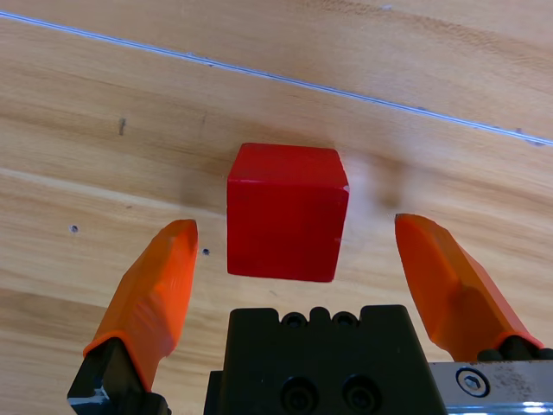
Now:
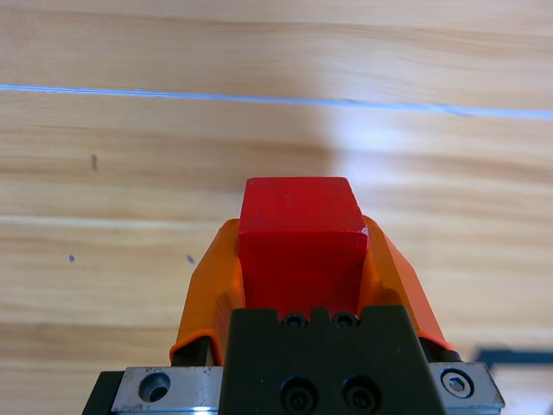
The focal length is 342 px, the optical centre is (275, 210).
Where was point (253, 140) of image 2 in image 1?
[304, 133]
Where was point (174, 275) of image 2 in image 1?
hidden
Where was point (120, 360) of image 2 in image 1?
hidden
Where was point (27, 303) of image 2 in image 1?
[15, 268]
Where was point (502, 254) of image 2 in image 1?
[540, 301]
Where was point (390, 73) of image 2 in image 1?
[471, 85]
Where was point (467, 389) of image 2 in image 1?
on the gripper
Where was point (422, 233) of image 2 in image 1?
hidden
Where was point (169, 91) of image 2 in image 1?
[223, 60]
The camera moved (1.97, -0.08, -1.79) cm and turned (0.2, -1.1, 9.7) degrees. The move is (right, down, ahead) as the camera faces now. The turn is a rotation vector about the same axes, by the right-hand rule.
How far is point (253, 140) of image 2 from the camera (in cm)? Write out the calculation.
Match in image 1: (304, 133)
Lens distortion: small
Without the rotation = (304, 133) rotated by (-0.2, 1.1, -9.7) degrees = (297, 130)
Shift in x = 297 - 253 = 44 px
Pixels from centre = 297 - 275 = 22 px
Depth = (focal length * move right - pixels from centre * move ahead) / shift = (342 * 1.97 - 22 * (-1.79)) / 44 = (673.74 - (-39.38)) / 44 = 713.12 / 44 = 16.2 cm
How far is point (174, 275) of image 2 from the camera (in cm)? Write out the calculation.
Match in image 1: hidden, so can't triangulate
Depth ≈ 19.9 cm
